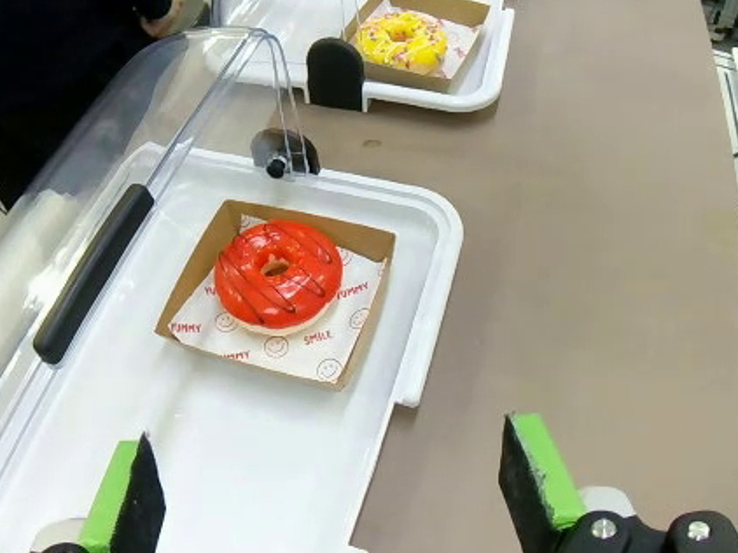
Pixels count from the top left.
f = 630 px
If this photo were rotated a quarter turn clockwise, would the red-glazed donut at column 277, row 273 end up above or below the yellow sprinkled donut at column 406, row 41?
above
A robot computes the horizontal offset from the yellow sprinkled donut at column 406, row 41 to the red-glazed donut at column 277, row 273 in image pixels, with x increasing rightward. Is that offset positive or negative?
negative
